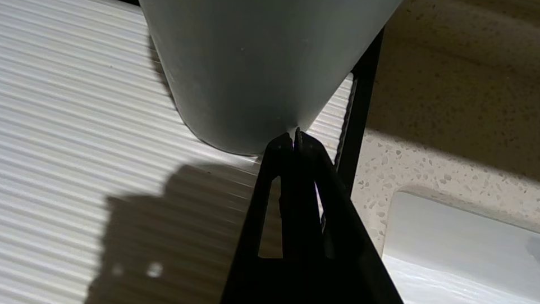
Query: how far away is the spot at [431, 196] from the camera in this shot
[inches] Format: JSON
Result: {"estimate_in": 9.1}
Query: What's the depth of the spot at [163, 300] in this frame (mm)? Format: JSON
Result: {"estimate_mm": 119}
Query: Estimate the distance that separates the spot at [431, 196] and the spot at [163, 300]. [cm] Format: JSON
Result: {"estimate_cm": 18.0}
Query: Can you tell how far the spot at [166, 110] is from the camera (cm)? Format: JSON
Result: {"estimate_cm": 14.6}
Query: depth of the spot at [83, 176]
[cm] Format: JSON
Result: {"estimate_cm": 13.1}
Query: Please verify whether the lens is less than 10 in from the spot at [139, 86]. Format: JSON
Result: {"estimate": true}
